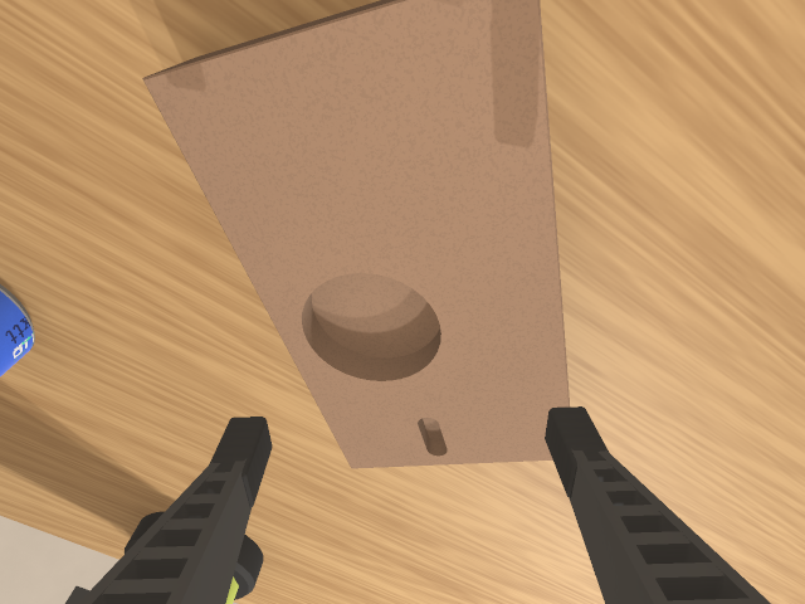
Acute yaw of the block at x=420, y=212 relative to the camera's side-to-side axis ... 75 deg
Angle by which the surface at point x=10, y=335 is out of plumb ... 0 deg
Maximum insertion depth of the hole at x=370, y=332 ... 12 millimeters
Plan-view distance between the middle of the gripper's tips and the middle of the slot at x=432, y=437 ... 66 millimeters
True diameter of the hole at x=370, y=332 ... 45 millimeters
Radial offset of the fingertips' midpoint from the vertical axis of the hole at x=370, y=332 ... 23 millimeters
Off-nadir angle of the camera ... 38 deg
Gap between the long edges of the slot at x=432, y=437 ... 8 millimeters
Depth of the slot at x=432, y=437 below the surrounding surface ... 7 millimeters
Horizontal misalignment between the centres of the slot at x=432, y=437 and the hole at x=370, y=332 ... 56 millimeters
